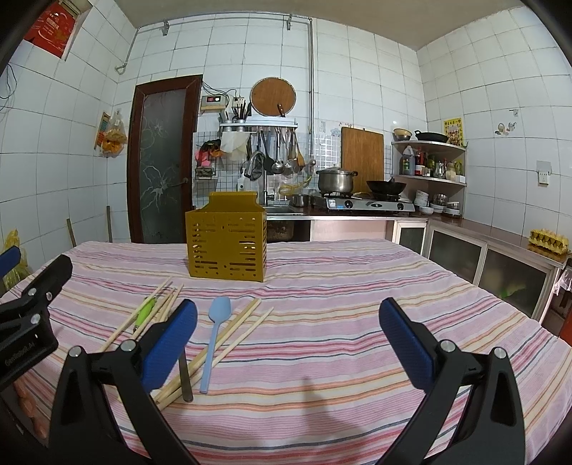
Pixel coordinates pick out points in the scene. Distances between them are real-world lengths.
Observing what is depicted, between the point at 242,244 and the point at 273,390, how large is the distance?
0.273 meters

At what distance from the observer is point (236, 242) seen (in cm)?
39.9

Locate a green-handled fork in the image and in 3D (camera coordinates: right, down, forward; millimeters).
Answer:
[144, 310], at (-216, 115, 270)

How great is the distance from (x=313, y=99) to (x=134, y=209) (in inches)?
70.74

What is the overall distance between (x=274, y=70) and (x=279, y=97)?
0.288 metres

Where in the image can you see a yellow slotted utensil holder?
(226, 246)

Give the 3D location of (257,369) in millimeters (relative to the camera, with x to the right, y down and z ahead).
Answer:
(-30, 139, 196)

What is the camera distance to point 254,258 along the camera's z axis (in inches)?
16.02

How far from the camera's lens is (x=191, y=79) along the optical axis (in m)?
1.390

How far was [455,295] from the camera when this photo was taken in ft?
0.988

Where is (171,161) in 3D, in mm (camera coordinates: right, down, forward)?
(-943, -605, 1555)

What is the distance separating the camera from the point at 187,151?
5.080ft

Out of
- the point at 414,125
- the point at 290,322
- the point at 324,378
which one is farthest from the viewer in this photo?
the point at 414,125

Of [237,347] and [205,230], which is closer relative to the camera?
[237,347]

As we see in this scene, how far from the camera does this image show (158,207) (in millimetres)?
1629

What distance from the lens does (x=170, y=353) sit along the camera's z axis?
2.87 inches

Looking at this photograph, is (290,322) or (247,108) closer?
(290,322)

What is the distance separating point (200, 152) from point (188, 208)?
1.514 feet

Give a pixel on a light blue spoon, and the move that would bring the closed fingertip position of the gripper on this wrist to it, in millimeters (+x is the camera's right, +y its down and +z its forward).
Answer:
[215, 329], offset (-93, 84, 124)

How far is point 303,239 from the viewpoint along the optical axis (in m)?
1.316
